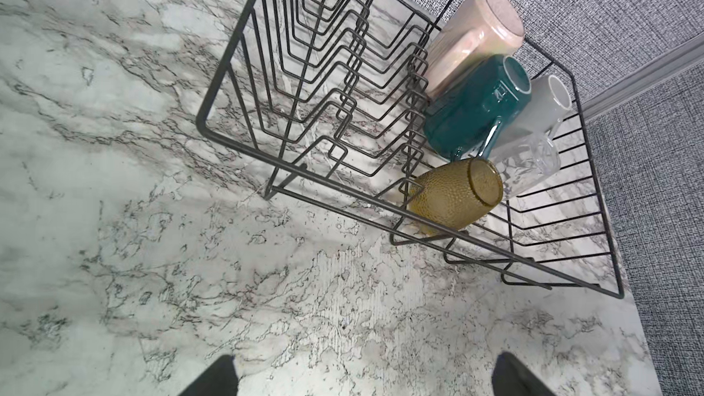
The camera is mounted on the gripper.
Which image half, left or right, should the arm drop a lid in so it is on the other side from the dark teal mug near (x=467, y=117)?
(A) left (B) right
A
Pushed sideways the short way to the frame's border, which border does the amber tumbler near (x=461, y=191) hit, right or left?
(A) right (B) left
A
If you cropped rows off the top of the photo one at a time, which of the dark teal mug near (x=467, y=117) or the amber tumbler near (x=461, y=191) would disappear first?
(A) the dark teal mug (B) the amber tumbler
A
Would the amber tumbler near (x=461, y=191) appear on the right or left if this photo were shown unmirrored?
(A) right (B) left
A
